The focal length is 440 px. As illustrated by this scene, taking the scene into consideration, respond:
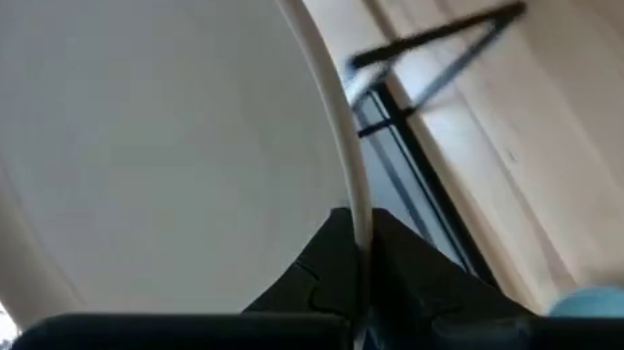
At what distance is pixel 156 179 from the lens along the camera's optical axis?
156 millimetres

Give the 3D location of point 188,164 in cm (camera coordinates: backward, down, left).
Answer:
(-14.5, -0.4, 4.1)

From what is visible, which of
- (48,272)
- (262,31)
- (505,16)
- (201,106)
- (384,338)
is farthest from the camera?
(505,16)

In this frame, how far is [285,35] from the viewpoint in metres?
0.10

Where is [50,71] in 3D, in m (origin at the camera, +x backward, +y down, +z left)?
(-0.159, -0.038, 0.096)

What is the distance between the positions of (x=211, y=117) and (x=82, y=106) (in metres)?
0.06

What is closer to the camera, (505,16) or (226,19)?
(226,19)

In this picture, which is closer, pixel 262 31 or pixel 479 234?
pixel 262 31

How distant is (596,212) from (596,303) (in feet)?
0.28

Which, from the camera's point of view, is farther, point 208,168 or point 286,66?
point 208,168

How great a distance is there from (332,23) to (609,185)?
396mm

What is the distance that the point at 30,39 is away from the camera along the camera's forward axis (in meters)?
0.15

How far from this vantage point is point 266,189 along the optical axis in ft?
0.43

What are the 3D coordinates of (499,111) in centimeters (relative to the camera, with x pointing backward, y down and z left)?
(-40.0, -5.9, -17.7)

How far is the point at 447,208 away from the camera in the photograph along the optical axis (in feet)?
1.64

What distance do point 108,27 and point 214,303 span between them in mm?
99

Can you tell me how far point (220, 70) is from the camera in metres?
0.12

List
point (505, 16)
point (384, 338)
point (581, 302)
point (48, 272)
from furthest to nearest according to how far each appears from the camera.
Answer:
point (581, 302), point (505, 16), point (48, 272), point (384, 338)

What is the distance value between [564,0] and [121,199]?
330 millimetres

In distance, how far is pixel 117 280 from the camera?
180 millimetres

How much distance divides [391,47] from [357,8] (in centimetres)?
28.1

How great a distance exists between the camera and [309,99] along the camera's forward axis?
0.351 ft

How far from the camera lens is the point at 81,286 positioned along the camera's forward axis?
0.19m
